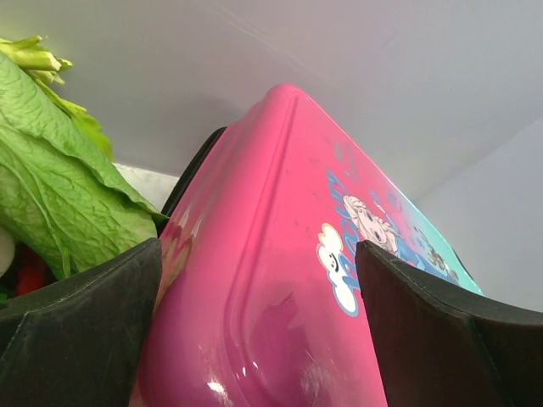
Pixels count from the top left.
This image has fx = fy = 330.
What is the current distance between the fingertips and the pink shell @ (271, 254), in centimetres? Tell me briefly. The pink shell @ (271, 254) lies roughly 1.7 cm from the fingertips.
